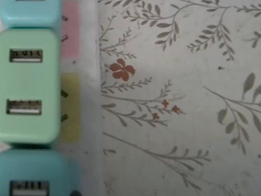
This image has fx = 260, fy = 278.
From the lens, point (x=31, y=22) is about nine centimetres away.
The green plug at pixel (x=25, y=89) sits nine centimetres from the camera.
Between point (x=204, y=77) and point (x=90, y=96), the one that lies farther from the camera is point (x=204, y=77).
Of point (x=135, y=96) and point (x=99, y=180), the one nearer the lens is point (x=99, y=180).
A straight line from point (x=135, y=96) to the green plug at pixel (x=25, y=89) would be ten centimetres long.
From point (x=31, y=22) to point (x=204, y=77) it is thirteen centimetres.
